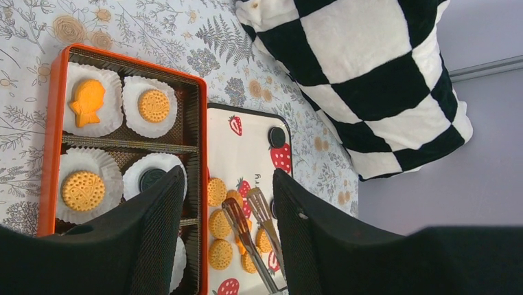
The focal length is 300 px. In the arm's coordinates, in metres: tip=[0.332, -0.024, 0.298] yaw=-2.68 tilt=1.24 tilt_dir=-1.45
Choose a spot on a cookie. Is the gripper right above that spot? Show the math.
Cookie: pixel (83, 186)
Going straight down, the gripper lands at: (67, 186)
Error right in the image ≈ 0.018 m
Error up in the image ≈ 0.000 m
Image right, in the arm's axes = (cos(yaw), sin(yaw)) = (cos(-2.68), sin(-2.68)) = (-0.895, -0.445)
Image up, in the arm's axes = (-sin(yaw), cos(yaw)) = (0.445, -0.895)
Move = error right × image right + error up × image up = 0.018 × (-0.895, -0.445) + 0.000 × (0.445, -0.895) = (-0.016, -0.008) m
New position = tip + move = (0.332, -0.024) + (-0.016, -0.008) = (0.316, -0.032) m
Distance to move = √((-0.016)² + (-0.008)²) = 0.018 m
Lined up (within 0.02 m)? 0.018 < 0.02, so yes
